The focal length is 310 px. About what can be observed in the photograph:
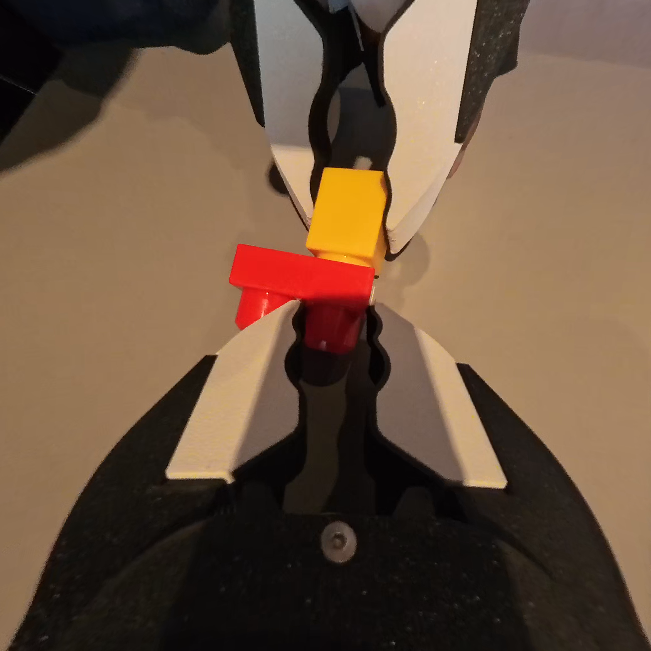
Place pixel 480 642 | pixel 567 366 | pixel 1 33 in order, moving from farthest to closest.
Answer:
pixel 1 33
pixel 567 366
pixel 480 642

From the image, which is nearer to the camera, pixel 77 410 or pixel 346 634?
pixel 346 634

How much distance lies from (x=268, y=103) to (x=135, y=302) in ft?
0.402

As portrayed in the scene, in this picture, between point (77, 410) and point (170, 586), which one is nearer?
point (170, 586)

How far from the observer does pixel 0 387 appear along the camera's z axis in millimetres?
167

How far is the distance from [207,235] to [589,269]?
212 mm

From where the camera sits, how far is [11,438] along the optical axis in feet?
0.523

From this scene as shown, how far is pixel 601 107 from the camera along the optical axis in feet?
0.613

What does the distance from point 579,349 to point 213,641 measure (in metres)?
0.182

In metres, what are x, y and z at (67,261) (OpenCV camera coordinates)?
(-0.148, -0.037, 0.185)

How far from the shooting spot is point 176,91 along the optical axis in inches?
8.43

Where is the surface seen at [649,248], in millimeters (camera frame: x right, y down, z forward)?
(176, -42, 161)

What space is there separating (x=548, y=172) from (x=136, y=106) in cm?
26.7

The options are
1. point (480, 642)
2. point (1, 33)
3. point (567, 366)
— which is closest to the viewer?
point (480, 642)

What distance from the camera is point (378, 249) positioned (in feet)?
0.456

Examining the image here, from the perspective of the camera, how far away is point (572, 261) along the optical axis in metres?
0.162

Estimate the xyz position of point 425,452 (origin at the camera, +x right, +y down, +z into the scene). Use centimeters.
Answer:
(2.2, 2.8, 6.8)

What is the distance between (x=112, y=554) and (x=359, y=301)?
105 millimetres

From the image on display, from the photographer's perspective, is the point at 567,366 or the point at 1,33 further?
the point at 1,33

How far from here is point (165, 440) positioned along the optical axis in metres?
0.070

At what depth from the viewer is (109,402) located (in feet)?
0.528

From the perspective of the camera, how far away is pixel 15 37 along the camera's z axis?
8.81 inches
